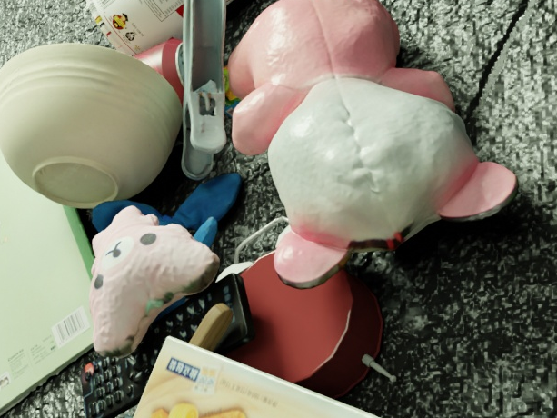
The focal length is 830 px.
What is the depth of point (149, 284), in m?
0.516
